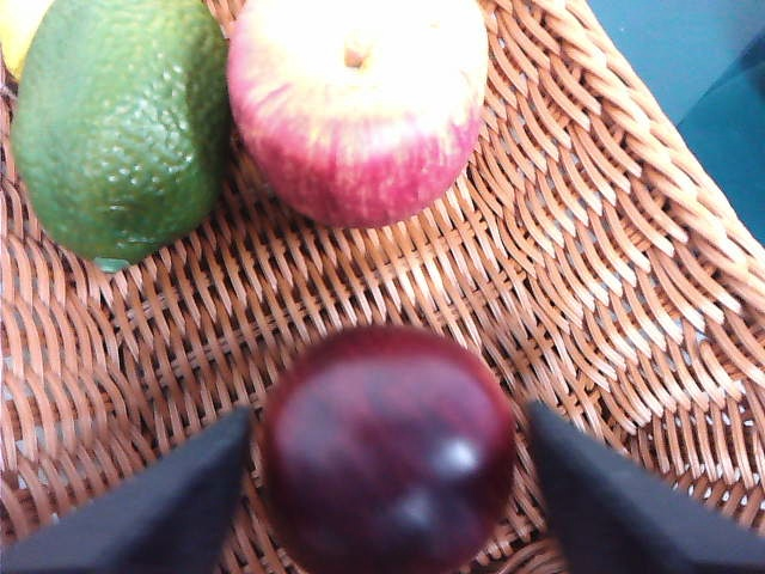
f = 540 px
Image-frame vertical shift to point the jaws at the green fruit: Up
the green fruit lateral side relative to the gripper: Left
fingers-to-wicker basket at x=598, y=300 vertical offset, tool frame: Up 1.0 centimeters
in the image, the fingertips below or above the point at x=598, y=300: Below
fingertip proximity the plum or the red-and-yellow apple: The plum
